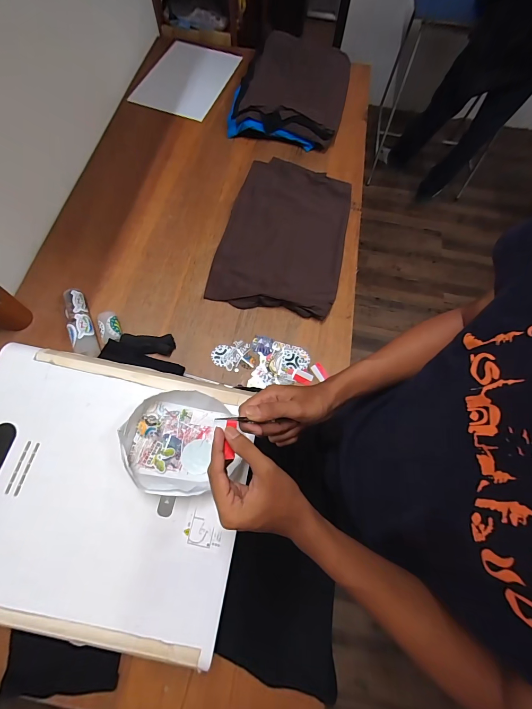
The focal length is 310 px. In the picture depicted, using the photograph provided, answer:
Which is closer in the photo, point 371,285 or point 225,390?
point 225,390

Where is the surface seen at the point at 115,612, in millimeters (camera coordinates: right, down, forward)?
(-220, 373, 466)

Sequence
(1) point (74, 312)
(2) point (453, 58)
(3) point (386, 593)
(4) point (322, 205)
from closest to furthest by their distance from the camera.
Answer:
1. (3) point (386, 593)
2. (1) point (74, 312)
3. (4) point (322, 205)
4. (2) point (453, 58)

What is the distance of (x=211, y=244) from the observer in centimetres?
87.9

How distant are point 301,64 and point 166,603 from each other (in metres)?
1.682

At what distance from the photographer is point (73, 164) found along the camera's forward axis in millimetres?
1002

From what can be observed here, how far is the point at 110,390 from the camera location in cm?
55.8

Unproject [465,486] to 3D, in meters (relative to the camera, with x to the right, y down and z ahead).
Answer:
(0.178, 0.115, 0.286)

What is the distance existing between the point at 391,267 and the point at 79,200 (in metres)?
1.627

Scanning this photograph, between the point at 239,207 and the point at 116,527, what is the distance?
2.722 feet

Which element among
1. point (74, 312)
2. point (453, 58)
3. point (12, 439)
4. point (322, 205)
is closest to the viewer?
point (12, 439)

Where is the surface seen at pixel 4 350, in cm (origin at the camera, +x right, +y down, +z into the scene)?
(-49.9, -1.1, 57.5)

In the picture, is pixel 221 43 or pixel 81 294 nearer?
pixel 81 294

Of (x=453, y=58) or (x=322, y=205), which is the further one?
(x=453, y=58)

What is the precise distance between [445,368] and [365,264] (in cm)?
161.6

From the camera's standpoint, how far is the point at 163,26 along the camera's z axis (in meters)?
1.195

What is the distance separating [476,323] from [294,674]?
0.639m

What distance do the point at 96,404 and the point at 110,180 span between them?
795 millimetres

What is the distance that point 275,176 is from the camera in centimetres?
93.7

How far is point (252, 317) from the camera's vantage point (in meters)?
0.812

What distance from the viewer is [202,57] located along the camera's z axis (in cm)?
116.8

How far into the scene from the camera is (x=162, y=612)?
1.545ft

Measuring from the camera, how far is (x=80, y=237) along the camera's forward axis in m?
0.854
